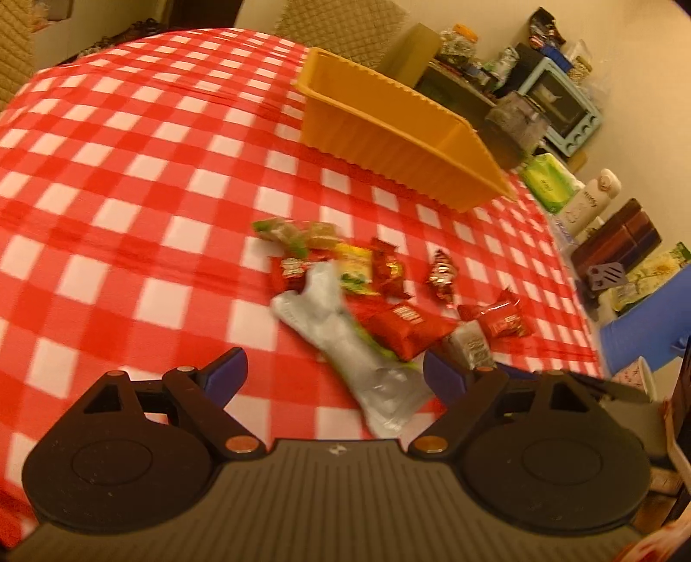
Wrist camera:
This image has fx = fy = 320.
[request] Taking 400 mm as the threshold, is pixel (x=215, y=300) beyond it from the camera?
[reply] no
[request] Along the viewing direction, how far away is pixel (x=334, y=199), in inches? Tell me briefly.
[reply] Pixel (x=334, y=199) lies at roughly 11.2 in from the camera.
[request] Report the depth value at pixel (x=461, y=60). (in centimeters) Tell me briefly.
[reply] Measured from the camera, pixel (x=461, y=60) is 101.4 cm away.
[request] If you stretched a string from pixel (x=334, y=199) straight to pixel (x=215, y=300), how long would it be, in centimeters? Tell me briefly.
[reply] The real-world distance between pixel (x=334, y=199) and pixel (x=215, y=300) is approximately 14.9 cm.
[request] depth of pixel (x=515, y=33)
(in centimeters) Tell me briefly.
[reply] The camera sees pixel (x=515, y=33) at a depth of 101.0 cm.
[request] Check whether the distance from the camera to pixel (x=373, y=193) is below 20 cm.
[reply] no
